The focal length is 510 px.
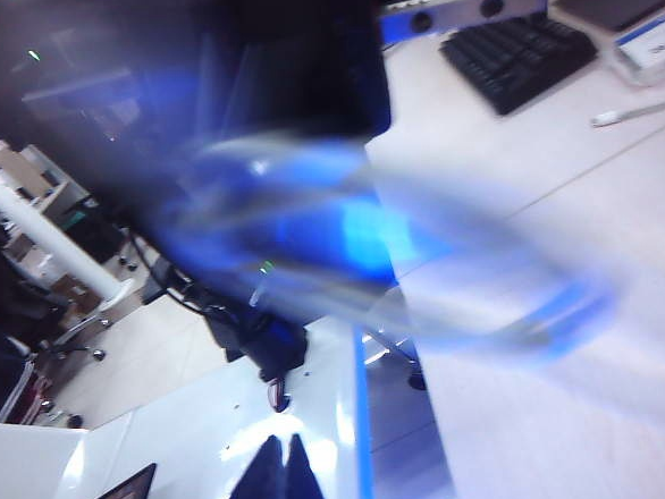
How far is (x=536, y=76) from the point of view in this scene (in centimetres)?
64.2

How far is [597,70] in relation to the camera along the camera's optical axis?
614 millimetres

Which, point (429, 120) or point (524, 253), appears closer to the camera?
point (524, 253)

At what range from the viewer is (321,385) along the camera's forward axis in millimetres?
513

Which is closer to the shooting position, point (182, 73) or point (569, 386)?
point (182, 73)

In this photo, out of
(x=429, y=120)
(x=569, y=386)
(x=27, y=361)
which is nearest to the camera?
(x=569, y=386)

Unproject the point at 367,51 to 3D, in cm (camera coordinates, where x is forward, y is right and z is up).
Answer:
(15.0, 1.0, 5.8)

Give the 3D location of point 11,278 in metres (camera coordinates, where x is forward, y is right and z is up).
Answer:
(3.237, -1.987, -0.179)

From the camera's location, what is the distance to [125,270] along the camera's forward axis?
3.859 metres

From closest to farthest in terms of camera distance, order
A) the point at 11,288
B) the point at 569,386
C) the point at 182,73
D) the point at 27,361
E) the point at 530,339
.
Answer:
1. the point at 182,73
2. the point at 569,386
3. the point at 530,339
4. the point at 27,361
5. the point at 11,288

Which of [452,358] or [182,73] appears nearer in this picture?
[182,73]

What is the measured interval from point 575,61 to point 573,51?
0.045 feet

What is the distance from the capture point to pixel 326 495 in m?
0.411

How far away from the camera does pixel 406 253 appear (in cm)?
58.0

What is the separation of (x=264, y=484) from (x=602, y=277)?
38.5 centimetres

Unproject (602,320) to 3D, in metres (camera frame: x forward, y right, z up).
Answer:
(0.373, 0.194, -0.051)

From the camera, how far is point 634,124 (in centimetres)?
50.4

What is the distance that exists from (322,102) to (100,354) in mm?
3420

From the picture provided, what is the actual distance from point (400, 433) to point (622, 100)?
1.075 m

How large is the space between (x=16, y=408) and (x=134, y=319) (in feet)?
3.502

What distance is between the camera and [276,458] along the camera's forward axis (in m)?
0.090

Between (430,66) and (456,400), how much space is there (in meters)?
0.749

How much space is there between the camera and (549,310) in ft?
1.333
